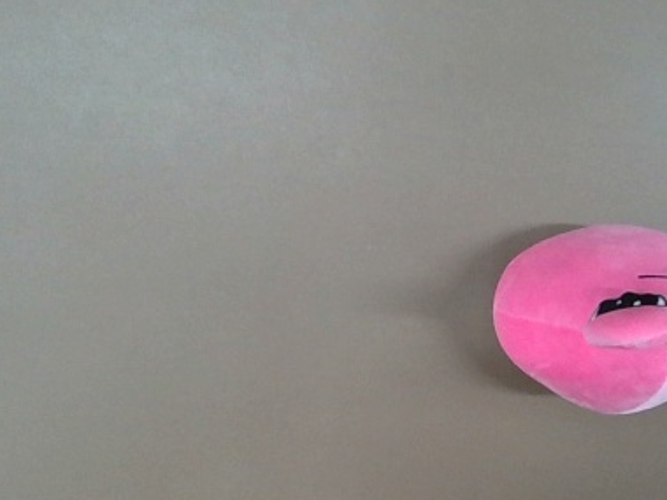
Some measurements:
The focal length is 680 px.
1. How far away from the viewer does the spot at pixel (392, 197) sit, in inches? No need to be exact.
about 23 inches
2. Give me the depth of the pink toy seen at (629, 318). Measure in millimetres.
about 407 millimetres
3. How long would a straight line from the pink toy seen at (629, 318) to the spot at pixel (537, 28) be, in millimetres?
about 264 millimetres
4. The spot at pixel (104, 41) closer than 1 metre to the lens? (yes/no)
yes
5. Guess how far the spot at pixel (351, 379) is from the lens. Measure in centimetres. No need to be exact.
about 61 centimetres
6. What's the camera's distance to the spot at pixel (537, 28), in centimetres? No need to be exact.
about 55 centimetres
